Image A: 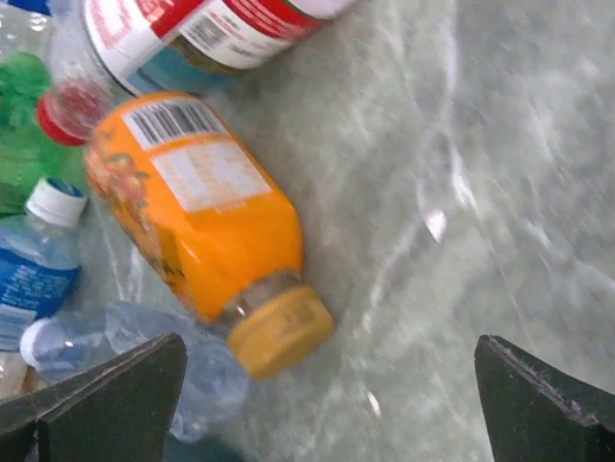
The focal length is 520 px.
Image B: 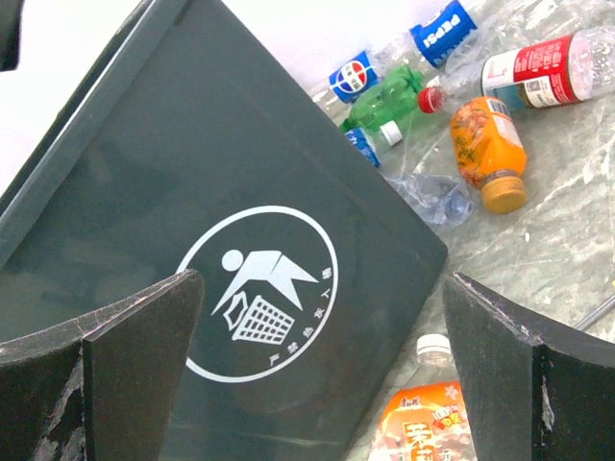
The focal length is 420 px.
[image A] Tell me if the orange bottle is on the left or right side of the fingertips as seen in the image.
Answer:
Left
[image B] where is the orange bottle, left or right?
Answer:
Right
